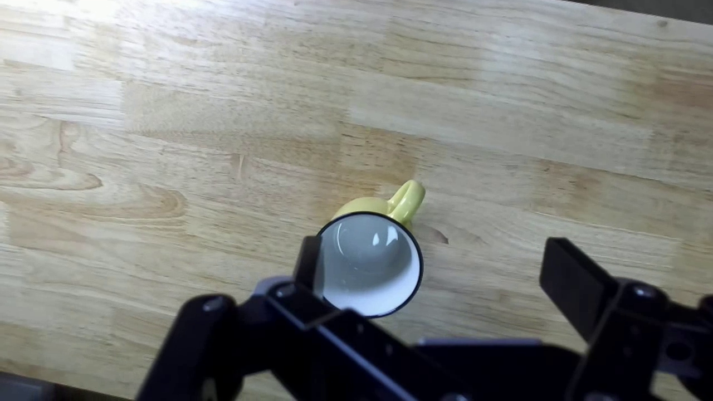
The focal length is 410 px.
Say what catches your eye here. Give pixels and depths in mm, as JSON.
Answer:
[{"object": "cup", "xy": [370, 267], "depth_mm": 426}]

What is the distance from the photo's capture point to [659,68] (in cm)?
36.5

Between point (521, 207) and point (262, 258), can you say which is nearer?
point (521, 207)

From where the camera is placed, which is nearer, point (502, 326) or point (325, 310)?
point (325, 310)

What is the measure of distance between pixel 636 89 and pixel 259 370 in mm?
407

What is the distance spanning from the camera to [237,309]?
0.370 ft

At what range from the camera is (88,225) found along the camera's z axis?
451 millimetres

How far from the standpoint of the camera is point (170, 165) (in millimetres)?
427

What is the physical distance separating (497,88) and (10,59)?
486 millimetres

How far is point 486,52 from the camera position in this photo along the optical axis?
1.230 feet

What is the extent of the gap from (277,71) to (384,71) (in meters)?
0.10

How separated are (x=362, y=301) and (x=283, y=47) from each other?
0.25 metres

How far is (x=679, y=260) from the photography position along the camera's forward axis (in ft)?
1.32

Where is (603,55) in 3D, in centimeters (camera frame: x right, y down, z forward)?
(22.0, -13.2, 36.7)

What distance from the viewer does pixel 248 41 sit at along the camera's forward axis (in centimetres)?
39.1

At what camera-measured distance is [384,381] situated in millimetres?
76

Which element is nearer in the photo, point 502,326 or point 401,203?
point 401,203

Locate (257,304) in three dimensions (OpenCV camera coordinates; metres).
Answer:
(-0.029, 0.029, 0.116)
